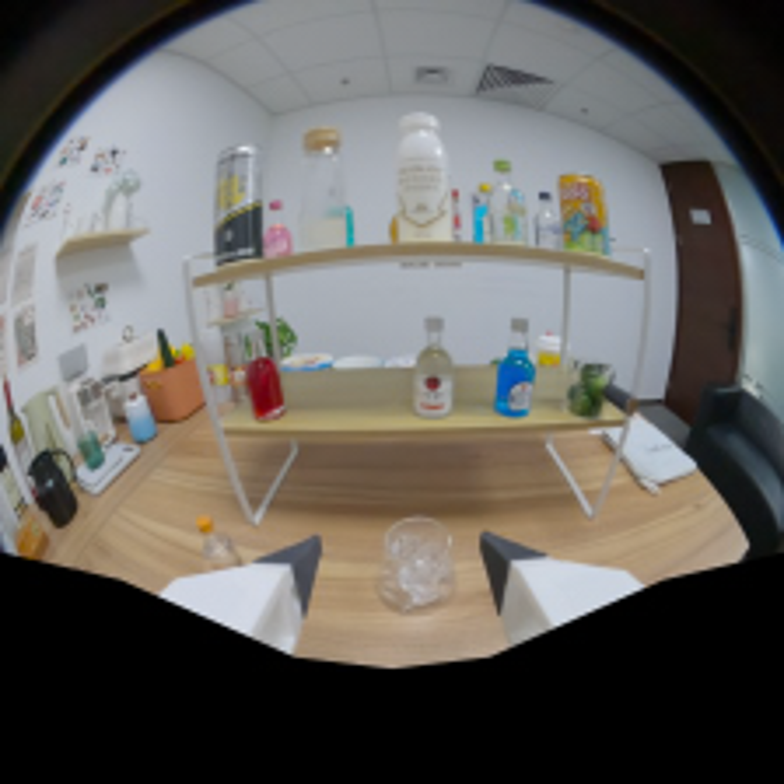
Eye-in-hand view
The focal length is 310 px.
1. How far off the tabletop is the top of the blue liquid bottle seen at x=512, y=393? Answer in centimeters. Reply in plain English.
Its top is 25.3 cm up.
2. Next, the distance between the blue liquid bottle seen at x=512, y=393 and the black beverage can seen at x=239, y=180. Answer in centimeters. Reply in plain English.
Best guess: 35.4 cm.
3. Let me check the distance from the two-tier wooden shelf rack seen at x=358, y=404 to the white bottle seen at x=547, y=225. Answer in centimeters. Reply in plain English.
It's about 33.2 cm.
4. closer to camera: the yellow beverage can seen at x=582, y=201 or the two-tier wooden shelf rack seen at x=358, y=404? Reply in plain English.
Pretty sure it's the yellow beverage can.
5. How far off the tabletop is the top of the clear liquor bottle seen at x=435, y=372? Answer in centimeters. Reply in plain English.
It reaches 25.2 cm.
